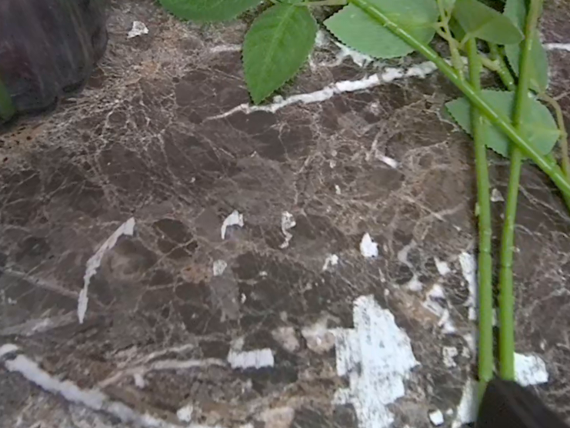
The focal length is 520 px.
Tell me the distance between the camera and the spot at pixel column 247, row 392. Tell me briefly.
About 21.1 cm.

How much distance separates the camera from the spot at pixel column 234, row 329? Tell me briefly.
Maybe 21.6 cm.

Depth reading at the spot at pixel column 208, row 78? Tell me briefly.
About 24.3 cm.

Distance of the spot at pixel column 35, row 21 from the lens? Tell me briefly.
Roughly 16.7 cm from the viewpoint.

